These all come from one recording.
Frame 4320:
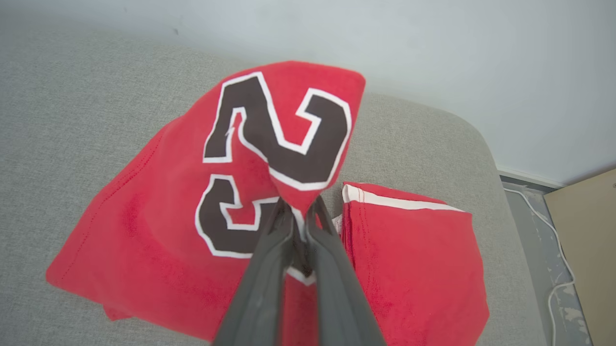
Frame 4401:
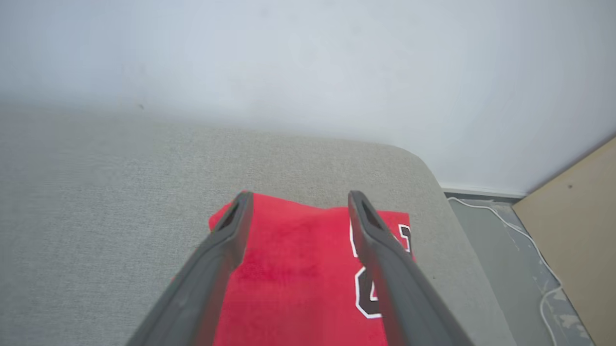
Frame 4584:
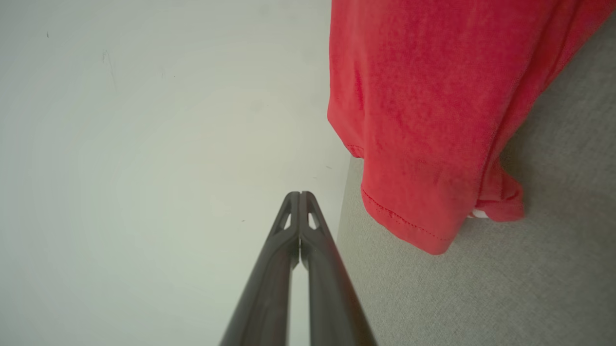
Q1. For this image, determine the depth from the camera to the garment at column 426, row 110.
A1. 12.0 cm

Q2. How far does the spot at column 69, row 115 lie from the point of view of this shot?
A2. 51.1 cm

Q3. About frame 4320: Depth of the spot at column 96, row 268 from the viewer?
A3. 16.8 cm

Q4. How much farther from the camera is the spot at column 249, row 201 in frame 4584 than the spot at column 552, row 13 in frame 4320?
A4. 29.0 cm

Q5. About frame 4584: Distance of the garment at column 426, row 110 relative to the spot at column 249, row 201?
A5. 59.4 cm

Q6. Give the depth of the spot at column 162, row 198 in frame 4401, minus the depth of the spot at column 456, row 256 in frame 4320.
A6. 5.3 cm

